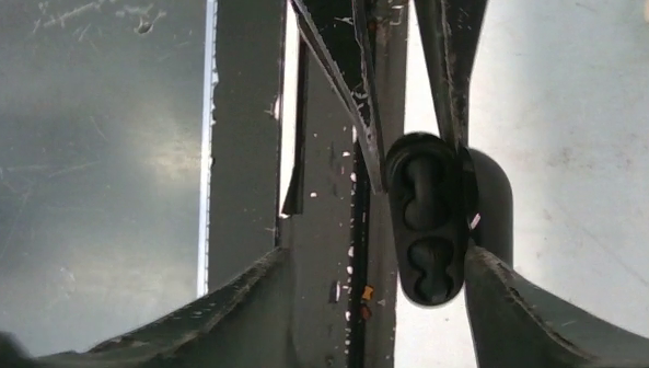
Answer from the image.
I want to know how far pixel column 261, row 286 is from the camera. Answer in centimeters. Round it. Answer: It's 11 cm away.
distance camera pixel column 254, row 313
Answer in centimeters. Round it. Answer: Approximately 10 cm.
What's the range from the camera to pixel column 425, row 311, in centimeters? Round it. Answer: Looks like 32 cm.
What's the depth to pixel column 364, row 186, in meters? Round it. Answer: 0.35 m or so.
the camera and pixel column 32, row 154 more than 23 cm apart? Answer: yes
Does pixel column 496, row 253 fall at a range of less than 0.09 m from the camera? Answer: no
